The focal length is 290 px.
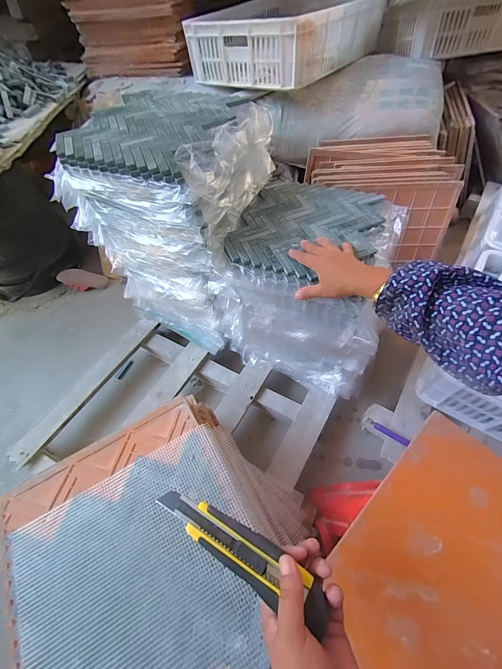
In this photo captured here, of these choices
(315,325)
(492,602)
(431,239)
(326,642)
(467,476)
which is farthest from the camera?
(431,239)

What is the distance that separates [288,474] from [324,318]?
0.333 m

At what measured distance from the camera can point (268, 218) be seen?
1.843ft

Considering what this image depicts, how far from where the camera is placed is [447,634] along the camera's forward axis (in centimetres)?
30.1

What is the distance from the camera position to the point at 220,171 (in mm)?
451

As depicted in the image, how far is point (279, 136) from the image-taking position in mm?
845

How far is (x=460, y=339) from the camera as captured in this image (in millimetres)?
297

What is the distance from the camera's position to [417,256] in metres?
0.838

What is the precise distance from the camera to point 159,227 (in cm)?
48.1

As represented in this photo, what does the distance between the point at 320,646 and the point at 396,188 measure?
33.60 inches

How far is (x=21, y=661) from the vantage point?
0.993 ft

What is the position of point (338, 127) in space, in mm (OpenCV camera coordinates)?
(248, -589, 827)

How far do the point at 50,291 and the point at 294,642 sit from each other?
3.578 feet

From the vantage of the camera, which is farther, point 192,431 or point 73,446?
point 73,446

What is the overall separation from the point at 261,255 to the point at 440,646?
53.2cm

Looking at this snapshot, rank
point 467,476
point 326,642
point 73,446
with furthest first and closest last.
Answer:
point 73,446 > point 467,476 > point 326,642

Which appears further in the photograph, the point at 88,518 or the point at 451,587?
the point at 88,518

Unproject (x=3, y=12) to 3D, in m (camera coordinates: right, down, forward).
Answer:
(-0.783, -1.022, 0.921)

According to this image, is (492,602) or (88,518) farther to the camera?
(88,518)

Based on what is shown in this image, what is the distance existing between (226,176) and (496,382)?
1.435 ft

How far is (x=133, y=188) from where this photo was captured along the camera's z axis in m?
0.435

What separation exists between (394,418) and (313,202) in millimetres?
498

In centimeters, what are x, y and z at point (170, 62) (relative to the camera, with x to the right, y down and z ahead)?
(-24.5, -82.7, 88.4)
